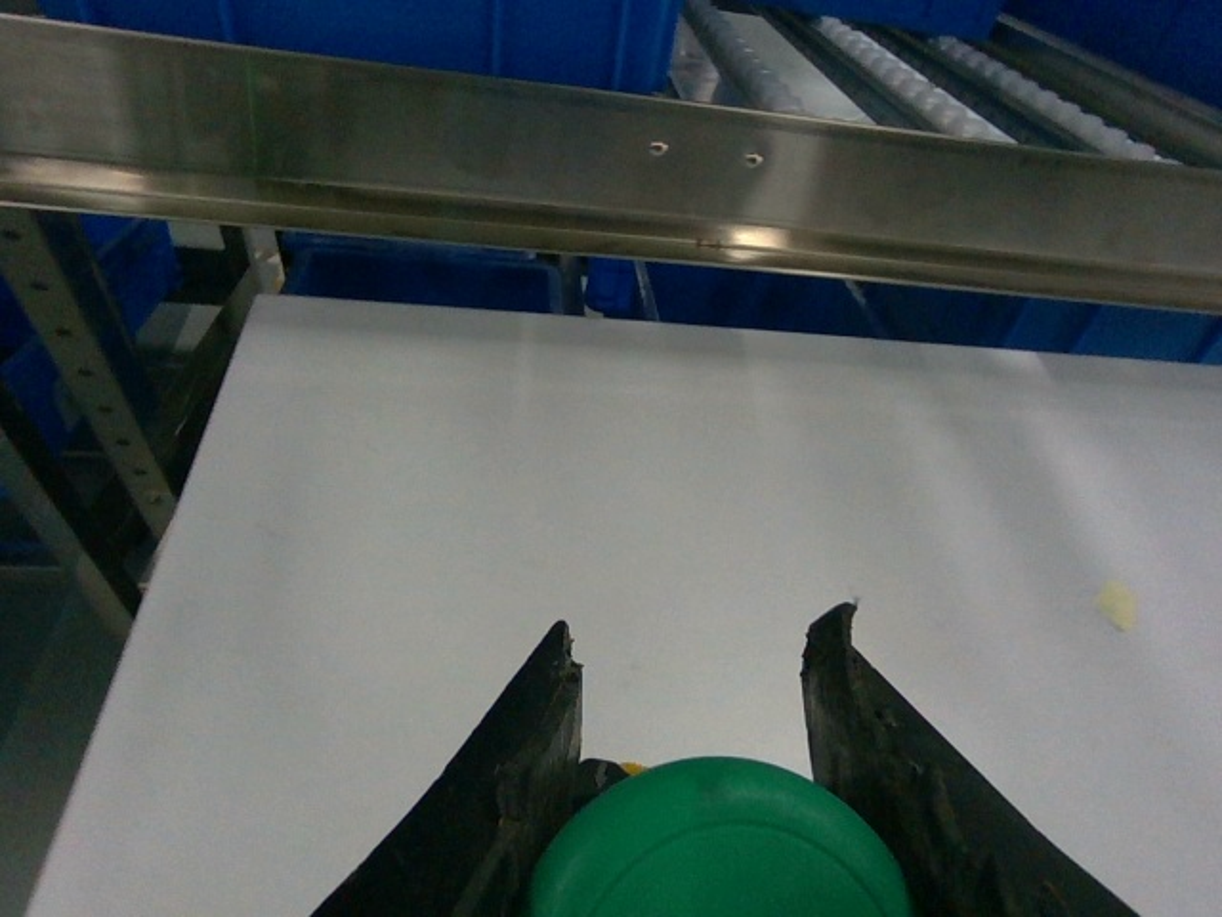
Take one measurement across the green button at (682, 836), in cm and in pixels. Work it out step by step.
Actual size ≈ 3.1 cm
Edges: (556, 836), (877, 836)
Size in the image = 877 − 556 = 321 px
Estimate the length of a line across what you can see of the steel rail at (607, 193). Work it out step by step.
Actual size ≈ 9.6 cm
Edges: (601, 254), (618, 94)
Size in the image = √((618 − 601)² + (254 − 94)²) = 161 px
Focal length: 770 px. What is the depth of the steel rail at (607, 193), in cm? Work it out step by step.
Depth = focal length × actual size ÷ size in the image = 770 × 9.6 ÷ 161 = 45.9 cm
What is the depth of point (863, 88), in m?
0.71
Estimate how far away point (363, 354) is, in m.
0.51
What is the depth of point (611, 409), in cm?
51.2
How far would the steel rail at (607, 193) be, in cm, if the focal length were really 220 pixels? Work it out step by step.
Depth = focal length × actual size ÷ size in the image = 220 × 9.6 ÷ 161 = 13.1 cm
